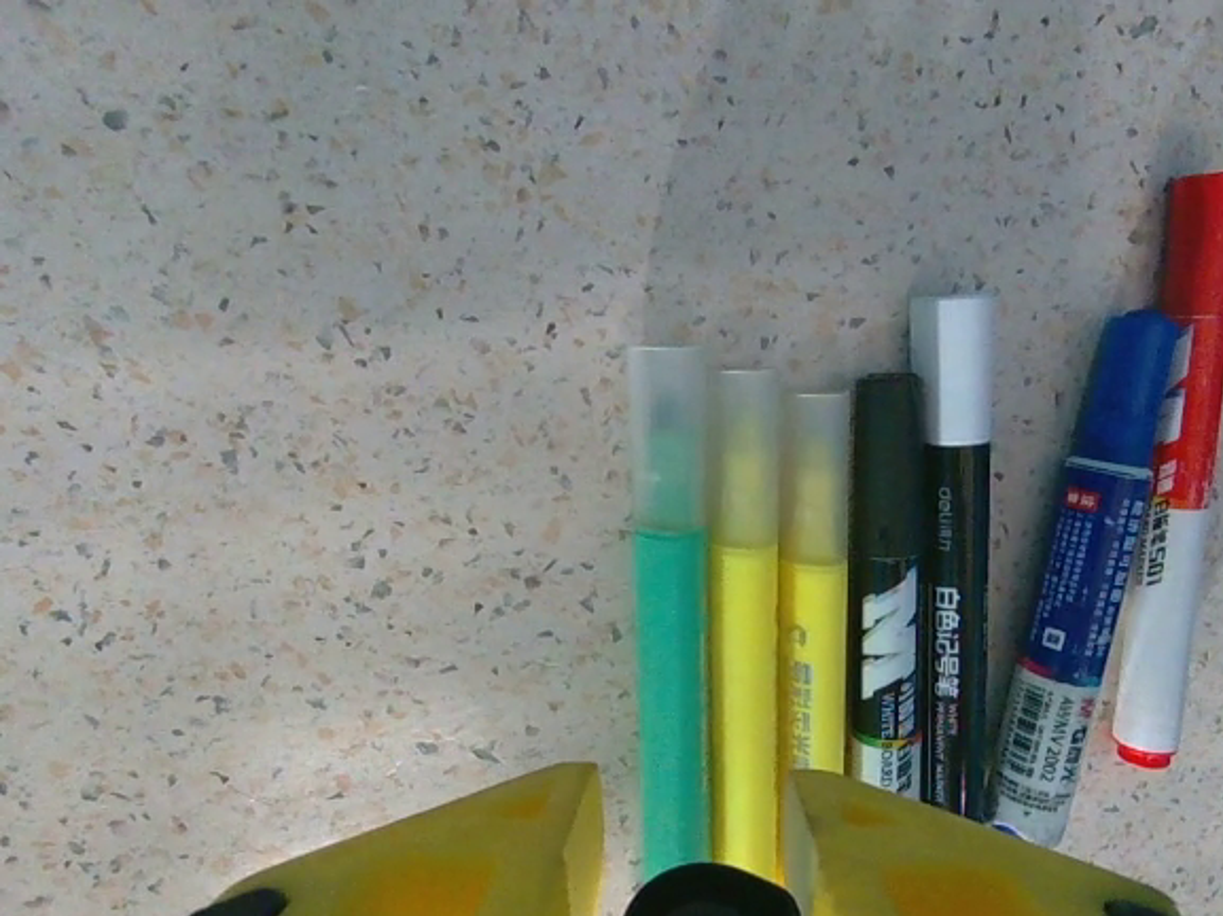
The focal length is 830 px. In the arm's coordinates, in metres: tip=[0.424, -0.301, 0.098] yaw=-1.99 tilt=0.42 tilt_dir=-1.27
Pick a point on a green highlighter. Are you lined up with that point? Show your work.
Green highlighter: at (670, 637)
Where the gripper would land: (689, 810)
Offset right in the picture ≈ 0.020 m, after correcting for the viewing angle (in raw pixels, the point is left of the landing spot)
Offset up in the picture ≈ -0.006 m, after correcting for the viewing angle (in raw pixels, the point is above the landing spot)
Picture right, in the arm's axes = (cos(yaw), sin(yaw)) = (cos(-1.99), sin(-1.99)) = (-0.407, -0.913)
Picture up, in the arm's axes = (-sin(yaw), cos(yaw)) = (0.913, -0.407)
Move = offset right × picture right + offset up × picture up = 0.020 × (-0.407, -0.913) + (-0.006) × (0.913, -0.407) = (-0.014, -0.016) m
New position = tip + move = (0.424, -0.301) + (-0.014, -0.016) = (0.410, -0.317) m
Distance to move = √((-0.014)² + (-0.016)²) = 0.021 m
Lined up (within 0.02 m)? 0.021 ≥ 0.02, so no
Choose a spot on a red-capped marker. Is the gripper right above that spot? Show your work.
Red-capped marker: at (1183, 425)
Where the gripper would land: (689, 810)
Offset right in the picture ≈ 0.143 m
Offset up in the picture ≈ 0.033 m
Picture right, in the arm's axes = (cos(yaw), sin(yaw)) = (cos(-1.99), sin(-1.99)) = (-0.407, -0.913)
Picture up, in the arm's axes = (-sin(yaw), cos(yaw)) = (0.913, -0.407)
Move = offset right × picture right + offset up × picture up = 0.143 × (-0.407, -0.913) + 0.033 × (0.913, -0.407) = (-0.028, -0.144) m
New position = tip + move = (0.424, -0.301) + (-0.028, -0.144) = (0.396, -0.445) m
Distance to move = √((-0.028)² + (-0.144)²) = 0.147 m
Lined up (within 0.02 m)? 0.147 ≥ 0.02, so no
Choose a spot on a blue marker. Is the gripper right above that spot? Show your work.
Blue marker: at (1092, 552)
Where the gripper would land: (689, 810)
Offset right in the picture ≈ 0.117 m
Offset up in the picture ≈ 0.006 m
Picture right, in the arm's axes = (cos(yaw), sin(yaw)) = (cos(-1.99), sin(-1.99)) = (-0.407, -0.913)
Picture up, in the arm's axes = (-sin(yaw), cos(yaw)) = (0.913, -0.407)
Move = offset right × picture right + offset up × picture up = 0.117 × (-0.407, -0.913) + 0.006 × (0.913, -0.407) = (-0.042, -0.109) m
New position = tip + move = (0.424, -0.301) + (-0.042, -0.109) = (0.382, -0.410) m
Distance to move = √((-0.042)² + (-0.109)²) = 0.117 m
Lined up (within 0.02 m)? 0.117 ≥ 0.02, so no
